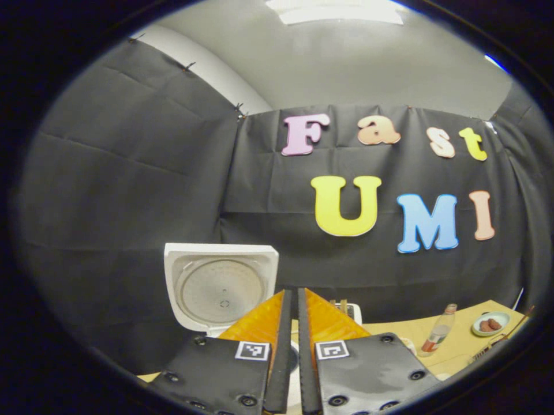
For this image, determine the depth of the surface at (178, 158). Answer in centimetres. 83.1cm
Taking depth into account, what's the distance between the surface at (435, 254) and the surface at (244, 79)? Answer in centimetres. 332.0cm
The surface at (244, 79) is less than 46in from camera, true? nope
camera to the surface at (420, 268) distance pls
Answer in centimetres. 62.1cm
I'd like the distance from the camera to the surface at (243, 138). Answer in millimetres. 1249mm
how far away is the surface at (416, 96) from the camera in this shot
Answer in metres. 1.601m
